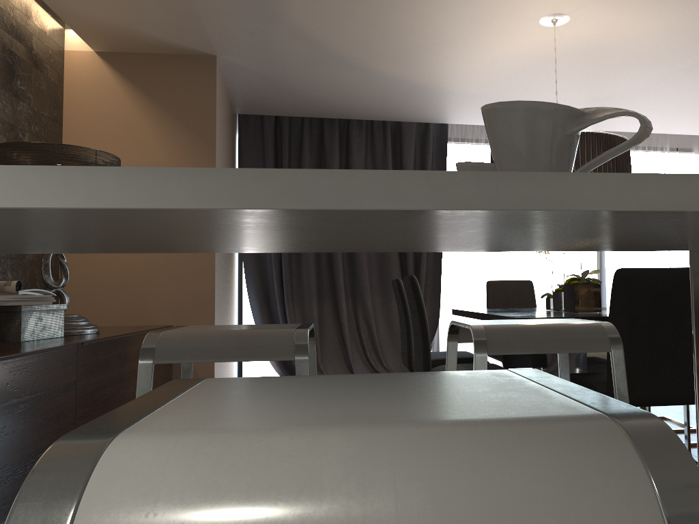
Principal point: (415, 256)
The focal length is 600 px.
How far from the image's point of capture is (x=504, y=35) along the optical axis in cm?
381

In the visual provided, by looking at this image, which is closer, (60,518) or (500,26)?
(60,518)

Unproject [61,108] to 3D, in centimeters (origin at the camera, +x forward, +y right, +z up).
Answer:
(389, -230, 96)

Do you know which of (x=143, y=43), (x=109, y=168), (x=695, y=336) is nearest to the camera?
(x=109, y=168)

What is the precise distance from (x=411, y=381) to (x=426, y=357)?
2356mm

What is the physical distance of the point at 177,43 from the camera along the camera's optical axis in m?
3.86

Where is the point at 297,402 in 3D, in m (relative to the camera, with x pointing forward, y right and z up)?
(0.41, -0.08, -0.10)

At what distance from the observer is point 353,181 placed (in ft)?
1.98

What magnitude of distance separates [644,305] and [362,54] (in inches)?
103

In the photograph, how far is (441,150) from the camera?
605cm

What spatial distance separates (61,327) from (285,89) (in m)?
2.62

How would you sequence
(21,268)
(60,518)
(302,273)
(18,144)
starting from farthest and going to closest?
(302,273) → (21,268) → (18,144) → (60,518)

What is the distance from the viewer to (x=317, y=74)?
4448 mm

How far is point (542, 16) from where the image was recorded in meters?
3.55

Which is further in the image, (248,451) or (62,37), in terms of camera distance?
(62,37)

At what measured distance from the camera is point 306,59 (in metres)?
4.16

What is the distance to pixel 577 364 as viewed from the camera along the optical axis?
3.17 metres

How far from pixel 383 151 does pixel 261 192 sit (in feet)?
17.7

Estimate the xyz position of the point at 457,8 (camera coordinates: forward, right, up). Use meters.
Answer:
(3.44, 0.24, 1.42)

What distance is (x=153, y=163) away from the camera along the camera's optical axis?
13.0ft

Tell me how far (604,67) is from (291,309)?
3335mm

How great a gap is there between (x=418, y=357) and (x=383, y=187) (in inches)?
96.1
